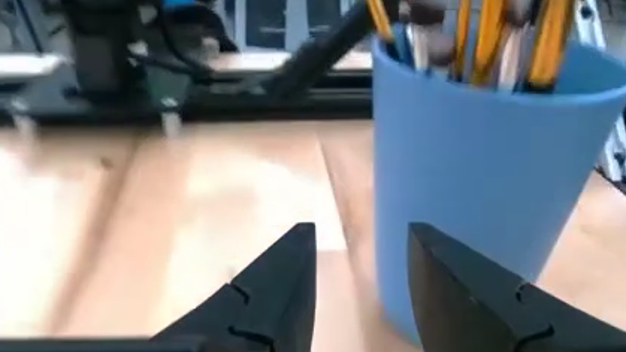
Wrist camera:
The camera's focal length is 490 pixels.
Prompt: Does the camera see the surface at (x=616, y=17) from a shorter distance than the surface at (x=432, y=46)? Return JSON.
Response: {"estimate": false}

Prompt: Kindly provide the distance between the surface at (x=480, y=215) and the surface at (x=616, y=17). Measure in centimetres. Return JSON.
Response: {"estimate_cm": 506.8}

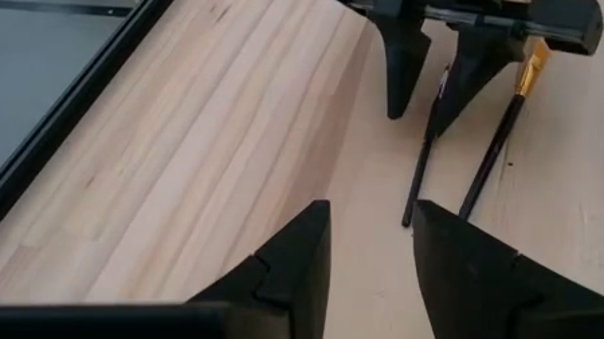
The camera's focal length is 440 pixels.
Prompt: Does the camera see the surface at (x=555, y=2) from a shorter distance than the surface at (x=589, y=98)? Return JSON.
Response: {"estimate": true}

Prompt: Kindly provide the distance between the surface at (x=415, y=326) and the surface at (x=589, y=98). Measure in centimetres. Return JSON.
Response: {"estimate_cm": 19.7}

